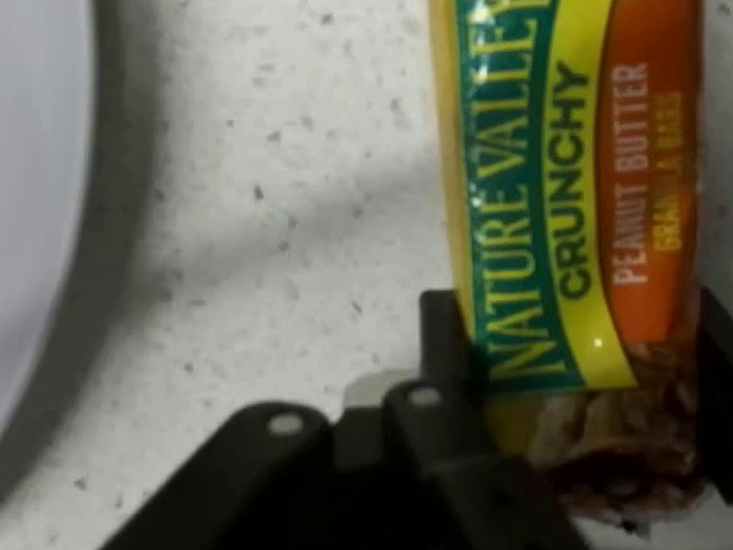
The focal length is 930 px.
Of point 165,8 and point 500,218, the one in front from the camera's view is point 500,218.
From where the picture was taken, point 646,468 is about 150mm away.
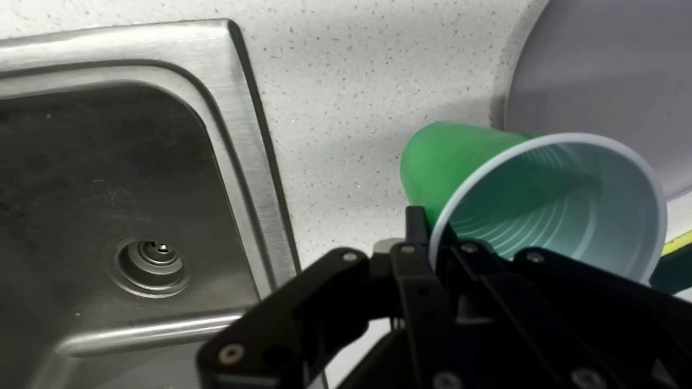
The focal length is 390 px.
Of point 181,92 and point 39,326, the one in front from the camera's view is point 181,92.
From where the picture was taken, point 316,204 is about 369mm away.
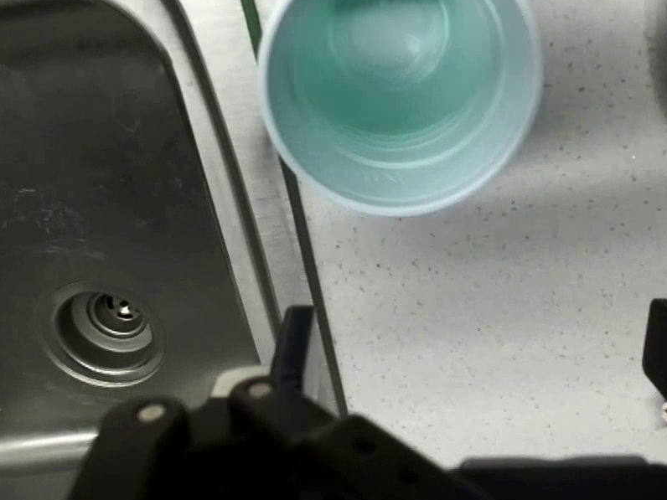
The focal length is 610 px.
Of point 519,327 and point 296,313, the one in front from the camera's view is point 296,313.
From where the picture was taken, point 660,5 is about 291mm away.
